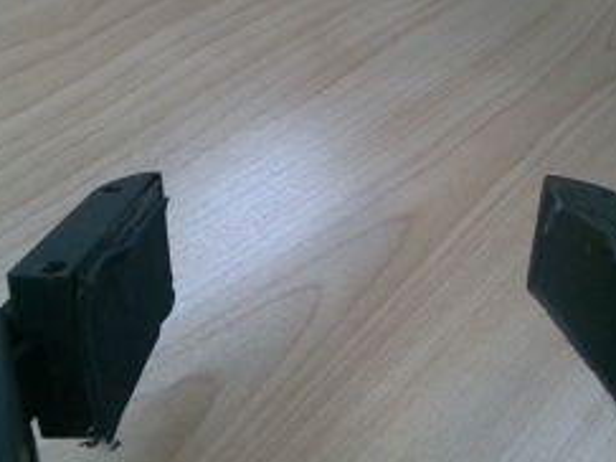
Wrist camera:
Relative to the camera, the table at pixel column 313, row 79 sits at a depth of 195 mm.
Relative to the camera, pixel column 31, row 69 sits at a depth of 174 mm.
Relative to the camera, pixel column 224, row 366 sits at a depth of 146 mm.
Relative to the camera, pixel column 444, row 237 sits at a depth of 178 mm.
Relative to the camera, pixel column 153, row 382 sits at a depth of 141 mm.
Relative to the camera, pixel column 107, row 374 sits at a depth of 81 mm.
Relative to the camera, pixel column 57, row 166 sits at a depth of 161 mm.
